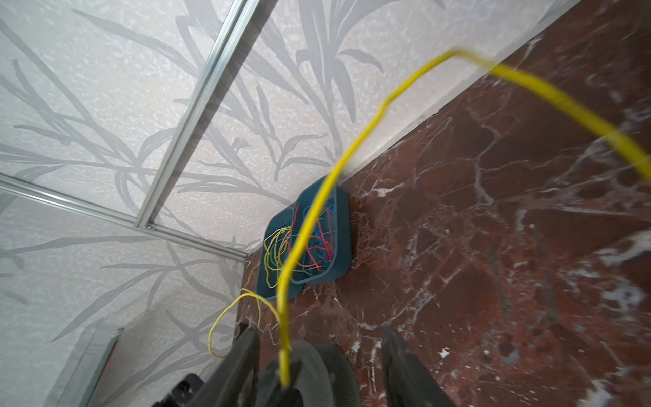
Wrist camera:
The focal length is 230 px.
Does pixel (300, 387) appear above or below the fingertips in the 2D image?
below
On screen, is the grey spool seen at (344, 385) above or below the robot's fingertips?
below
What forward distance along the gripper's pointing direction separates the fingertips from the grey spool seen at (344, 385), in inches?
6.6 in
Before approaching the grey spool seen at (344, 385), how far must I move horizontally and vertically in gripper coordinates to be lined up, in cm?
5.2 cm to the right, then 36.6 cm down
